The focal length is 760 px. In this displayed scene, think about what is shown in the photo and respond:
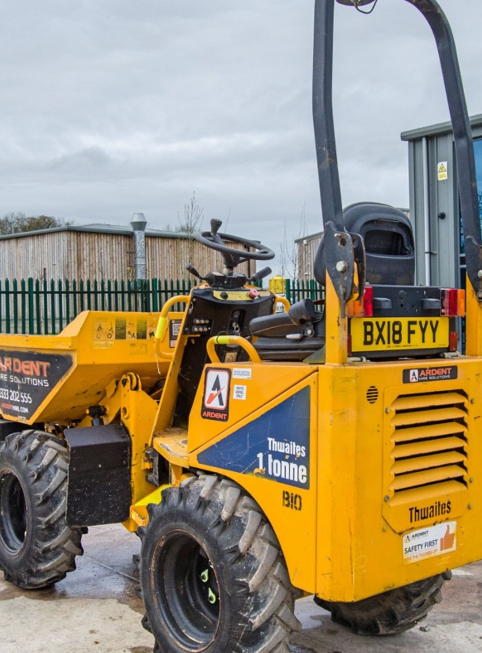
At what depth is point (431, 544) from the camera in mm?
3152

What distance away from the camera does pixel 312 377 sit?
2859mm

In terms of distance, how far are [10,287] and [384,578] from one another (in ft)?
62.8

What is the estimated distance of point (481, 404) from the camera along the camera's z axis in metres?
3.40

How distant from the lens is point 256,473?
315 centimetres

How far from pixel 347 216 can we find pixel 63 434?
262cm

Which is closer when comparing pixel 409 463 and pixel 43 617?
pixel 409 463

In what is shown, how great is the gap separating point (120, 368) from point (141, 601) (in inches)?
52.9

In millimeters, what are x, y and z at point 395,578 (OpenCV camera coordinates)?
(605, 986, 3002)

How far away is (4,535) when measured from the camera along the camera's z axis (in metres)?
4.75

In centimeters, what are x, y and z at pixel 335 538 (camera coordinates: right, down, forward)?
(35, 78, 282)

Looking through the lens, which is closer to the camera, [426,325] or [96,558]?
[426,325]

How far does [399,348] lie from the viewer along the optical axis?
3213mm

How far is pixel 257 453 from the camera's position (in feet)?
10.3

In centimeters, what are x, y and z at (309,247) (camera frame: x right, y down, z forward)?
(232, -269, 2605)

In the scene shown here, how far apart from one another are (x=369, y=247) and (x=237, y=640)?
1691 millimetres

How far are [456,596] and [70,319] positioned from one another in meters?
13.7

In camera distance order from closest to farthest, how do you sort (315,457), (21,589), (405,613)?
1. (315,457)
2. (405,613)
3. (21,589)

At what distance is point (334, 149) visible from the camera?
9.64 ft

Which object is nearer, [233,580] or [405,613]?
[233,580]

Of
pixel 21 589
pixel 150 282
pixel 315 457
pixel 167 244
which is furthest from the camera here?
pixel 167 244

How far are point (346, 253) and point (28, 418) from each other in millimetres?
2689

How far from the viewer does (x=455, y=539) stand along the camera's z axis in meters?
3.26
